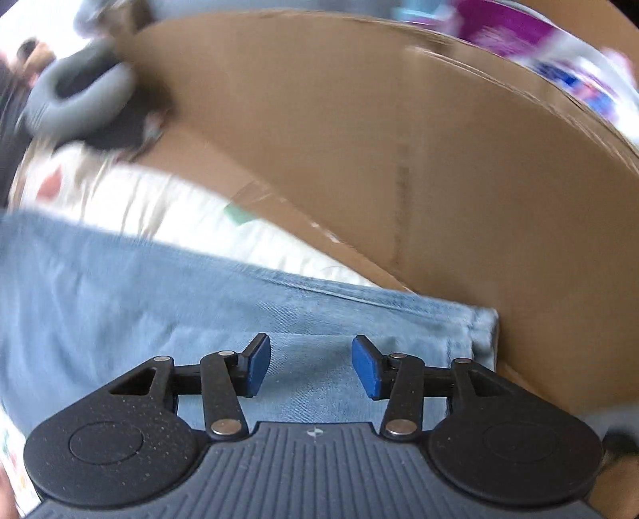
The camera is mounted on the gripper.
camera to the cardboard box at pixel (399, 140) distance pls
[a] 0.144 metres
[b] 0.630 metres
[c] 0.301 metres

a

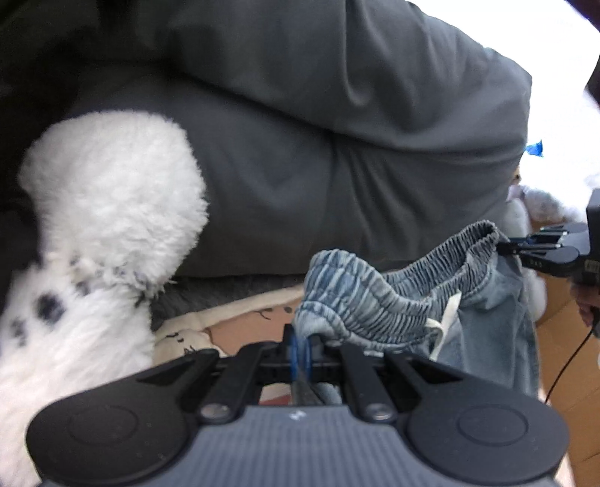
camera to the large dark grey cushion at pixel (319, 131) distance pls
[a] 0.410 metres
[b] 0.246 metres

b

